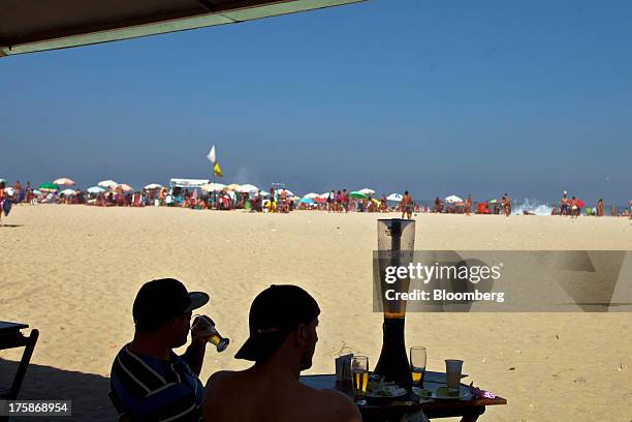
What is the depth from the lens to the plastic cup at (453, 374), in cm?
279.5
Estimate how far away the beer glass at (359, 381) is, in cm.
269.7
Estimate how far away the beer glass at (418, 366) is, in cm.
293.6
